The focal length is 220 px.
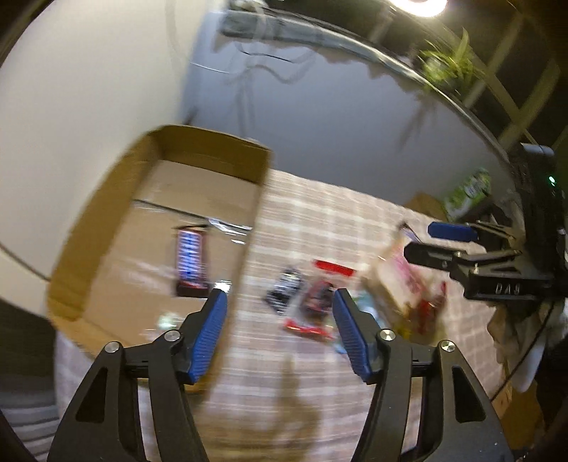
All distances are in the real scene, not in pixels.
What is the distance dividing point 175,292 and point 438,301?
32.9cm

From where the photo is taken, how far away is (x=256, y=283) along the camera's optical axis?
227mm

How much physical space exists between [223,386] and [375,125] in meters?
0.758

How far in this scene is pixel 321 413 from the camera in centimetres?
16.9

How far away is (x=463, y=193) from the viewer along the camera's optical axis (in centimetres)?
71.4

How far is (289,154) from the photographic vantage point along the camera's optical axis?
0.734 m

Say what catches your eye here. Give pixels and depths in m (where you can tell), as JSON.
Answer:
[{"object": "open cardboard box", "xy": [106, 227], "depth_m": 0.185}, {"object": "blue-labelled chocolate bar", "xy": [191, 263], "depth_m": 0.197}, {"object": "checked tablecloth", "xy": [320, 220], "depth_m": 0.288}, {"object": "green package", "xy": [469, 192]}, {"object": "green plant", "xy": [451, 60]}, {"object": "dark packet", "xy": [284, 291], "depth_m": 0.221}]

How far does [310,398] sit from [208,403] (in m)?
0.101

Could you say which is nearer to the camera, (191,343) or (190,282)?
(191,343)

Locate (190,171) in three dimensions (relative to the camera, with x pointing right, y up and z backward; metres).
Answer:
(-0.121, 0.089, -0.270)

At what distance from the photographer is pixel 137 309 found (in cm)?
17.5

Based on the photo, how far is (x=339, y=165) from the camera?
76.3 centimetres

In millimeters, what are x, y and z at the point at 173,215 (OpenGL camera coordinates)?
(-124, 25, -234)

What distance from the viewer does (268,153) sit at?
24.3cm

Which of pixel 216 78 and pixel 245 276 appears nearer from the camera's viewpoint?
pixel 245 276

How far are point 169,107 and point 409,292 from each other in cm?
56.7

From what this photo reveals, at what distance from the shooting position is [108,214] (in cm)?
18.5

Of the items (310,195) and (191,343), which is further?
(310,195)
